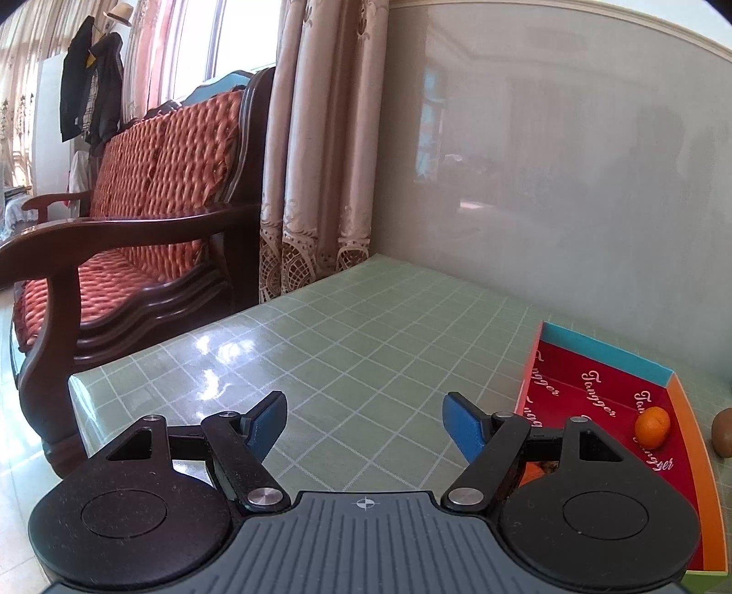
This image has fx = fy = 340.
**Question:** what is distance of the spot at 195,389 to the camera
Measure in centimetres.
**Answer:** Roughly 24.2 cm.

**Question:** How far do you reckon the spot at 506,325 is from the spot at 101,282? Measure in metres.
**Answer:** Roughly 0.929 m.

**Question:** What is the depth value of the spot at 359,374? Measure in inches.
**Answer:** Roughly 11.4 in.

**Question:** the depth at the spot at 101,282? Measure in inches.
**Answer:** Roughly 27.6 in.

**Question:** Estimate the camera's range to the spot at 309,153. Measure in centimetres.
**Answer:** Roughly 51.4 cm.

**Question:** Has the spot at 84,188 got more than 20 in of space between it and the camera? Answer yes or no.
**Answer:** Yes.

